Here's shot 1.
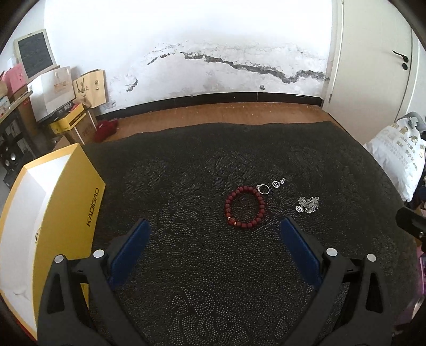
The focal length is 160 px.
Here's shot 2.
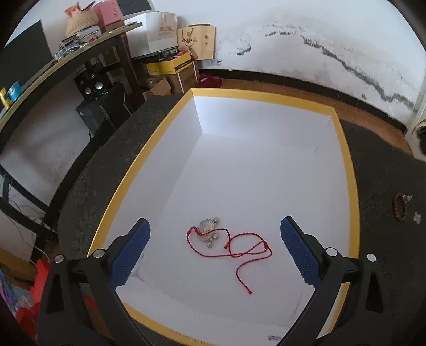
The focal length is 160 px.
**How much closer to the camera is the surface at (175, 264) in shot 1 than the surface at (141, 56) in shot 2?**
0.673 m

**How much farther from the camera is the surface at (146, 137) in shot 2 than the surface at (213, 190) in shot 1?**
0.100 m

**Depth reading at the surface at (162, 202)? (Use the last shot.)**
0.240 m

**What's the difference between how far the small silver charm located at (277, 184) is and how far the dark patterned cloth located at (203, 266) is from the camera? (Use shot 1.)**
0.080 m

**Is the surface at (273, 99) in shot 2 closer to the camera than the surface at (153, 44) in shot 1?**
yes

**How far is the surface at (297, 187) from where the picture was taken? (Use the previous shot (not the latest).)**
0.254 m

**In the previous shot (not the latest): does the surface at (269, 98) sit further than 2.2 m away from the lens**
no

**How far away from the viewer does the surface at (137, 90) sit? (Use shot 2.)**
0.756 m

